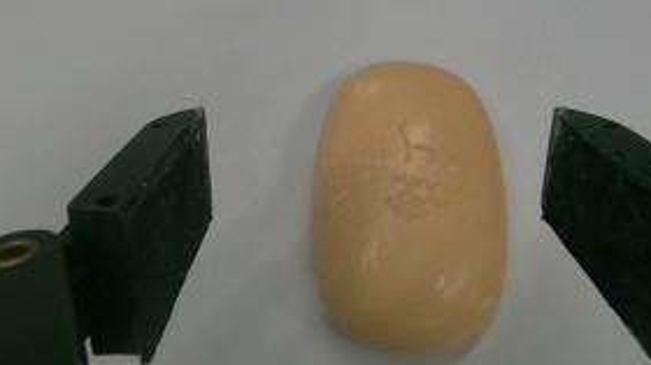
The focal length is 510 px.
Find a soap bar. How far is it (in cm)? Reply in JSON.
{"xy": [410, 233], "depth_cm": 13.9}
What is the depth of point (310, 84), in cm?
19.1
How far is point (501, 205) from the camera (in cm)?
14.8
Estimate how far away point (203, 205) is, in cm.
9.5
